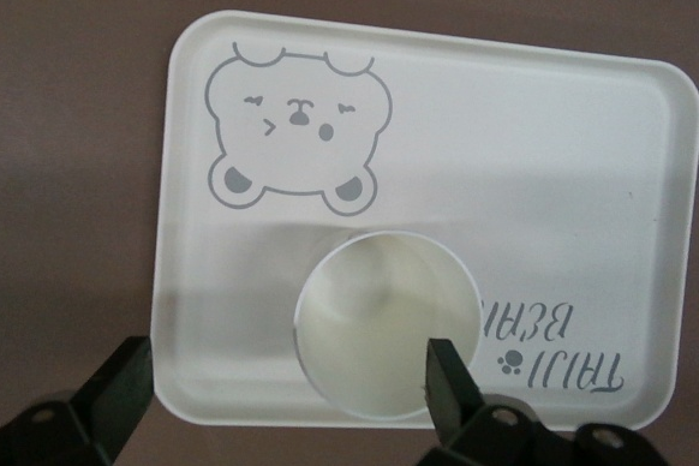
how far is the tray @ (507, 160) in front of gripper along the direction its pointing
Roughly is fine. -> Looks like 0.12 meters.
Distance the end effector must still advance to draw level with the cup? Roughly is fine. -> The cup is 0.09 meters ahead.
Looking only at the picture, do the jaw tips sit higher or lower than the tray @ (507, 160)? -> In the picture, the jaw tips appear lower than the tray @ (507, 160).
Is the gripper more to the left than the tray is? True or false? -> True.
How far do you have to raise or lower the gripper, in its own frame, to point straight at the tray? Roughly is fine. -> Target offset 0.07 meters up.
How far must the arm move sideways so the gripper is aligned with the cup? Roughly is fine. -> It's 0.05 meters to the right.
